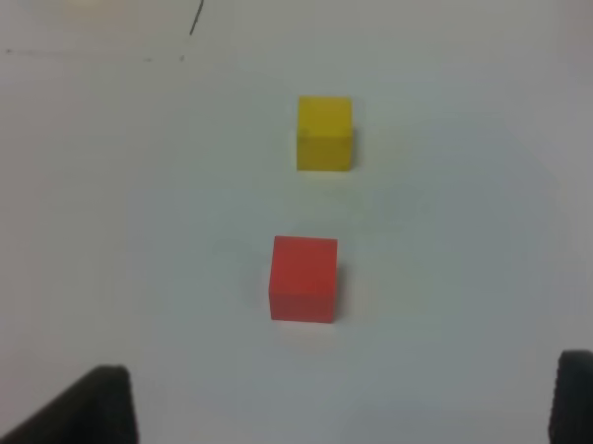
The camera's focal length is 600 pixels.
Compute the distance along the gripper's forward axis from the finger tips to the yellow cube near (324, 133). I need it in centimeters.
32.6 cm
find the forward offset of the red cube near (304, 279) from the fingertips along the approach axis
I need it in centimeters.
22.5 cm
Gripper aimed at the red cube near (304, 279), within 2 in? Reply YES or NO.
NO
